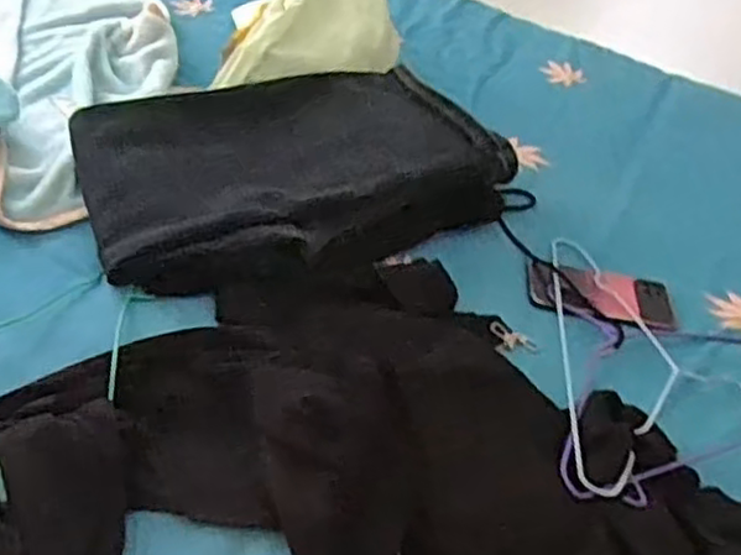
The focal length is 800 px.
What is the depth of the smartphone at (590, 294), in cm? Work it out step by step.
Edge pixels: (526, 281), (673, 307)
True span across the view ≈ 16.4 cm
Apparent span = √((673 - 526)² + (307 - 281)²) = 149 px
Distance = focal length · true span / apparent span = 800 · 16.4 / 149 = 88.1 cm
